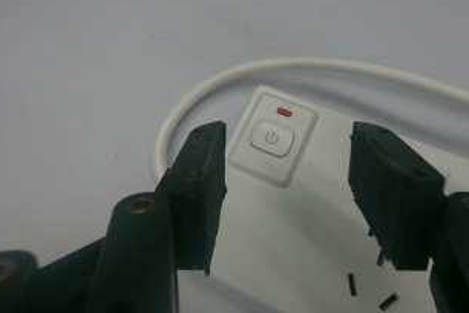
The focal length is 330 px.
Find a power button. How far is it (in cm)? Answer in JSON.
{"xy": [272, 140], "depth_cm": 14.6}
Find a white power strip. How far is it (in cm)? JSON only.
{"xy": [298, 252], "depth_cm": 12.9}
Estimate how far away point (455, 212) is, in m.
0.065
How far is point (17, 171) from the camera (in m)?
0.184
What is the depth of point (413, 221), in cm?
7.2
